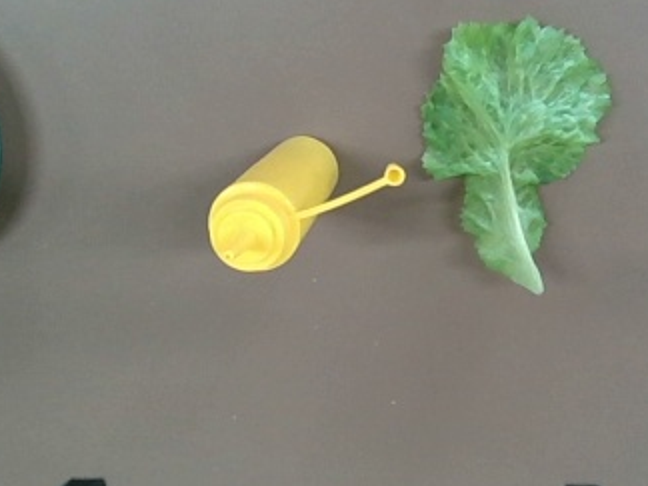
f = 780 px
- point (291, 417) depth: 23in
- point (215, 53) depth: 20in
- point (375, 259) depth: 21in
- point (351, 423) depth: 23in
- point (523, 195) depth: 19in
- point (559, 125) depth: 19in
- point (265, 241) depth from viewpoint: 15in
